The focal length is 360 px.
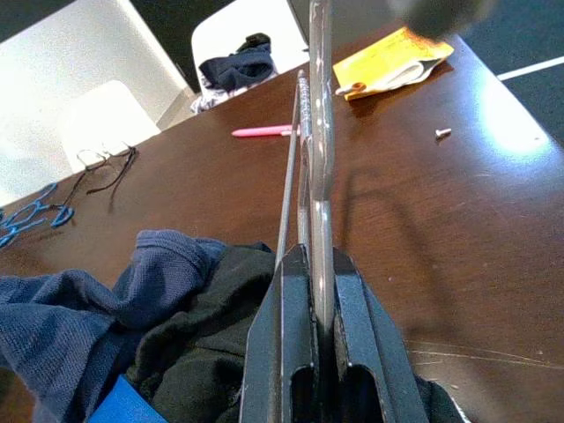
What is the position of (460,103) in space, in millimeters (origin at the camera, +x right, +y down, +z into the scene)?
(173, -100, 334)

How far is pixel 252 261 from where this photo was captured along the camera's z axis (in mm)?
209

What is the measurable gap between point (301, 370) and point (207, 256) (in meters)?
0.162

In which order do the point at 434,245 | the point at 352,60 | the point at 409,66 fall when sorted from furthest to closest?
the point at 352,60 > the point at 409,66 > the point at 434,245

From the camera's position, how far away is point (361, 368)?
0.209 feet

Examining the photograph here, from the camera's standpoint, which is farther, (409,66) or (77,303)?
(409,66)

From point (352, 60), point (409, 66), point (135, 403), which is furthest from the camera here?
point (352, 60)

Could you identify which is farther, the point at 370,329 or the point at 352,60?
the point at 352,60

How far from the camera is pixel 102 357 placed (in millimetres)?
179

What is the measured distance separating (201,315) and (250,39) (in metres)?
0.948

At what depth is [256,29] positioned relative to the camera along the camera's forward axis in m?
1.153

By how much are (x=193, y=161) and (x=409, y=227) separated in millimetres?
378

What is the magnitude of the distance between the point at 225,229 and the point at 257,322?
0.301m

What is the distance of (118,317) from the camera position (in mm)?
190

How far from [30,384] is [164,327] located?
0.067 m

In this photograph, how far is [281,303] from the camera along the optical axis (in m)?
0.076

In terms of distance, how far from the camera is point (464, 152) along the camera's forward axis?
28.9cm

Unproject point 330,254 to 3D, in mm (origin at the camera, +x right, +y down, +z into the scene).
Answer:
(11, 11, 80)

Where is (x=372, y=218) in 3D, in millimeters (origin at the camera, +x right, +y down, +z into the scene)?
(73, 10, 284)

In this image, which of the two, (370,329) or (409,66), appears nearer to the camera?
(370,329)

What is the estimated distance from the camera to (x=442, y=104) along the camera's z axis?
1.134 ft

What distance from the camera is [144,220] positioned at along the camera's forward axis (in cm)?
48.1

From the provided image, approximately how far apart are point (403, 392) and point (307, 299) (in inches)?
1.02
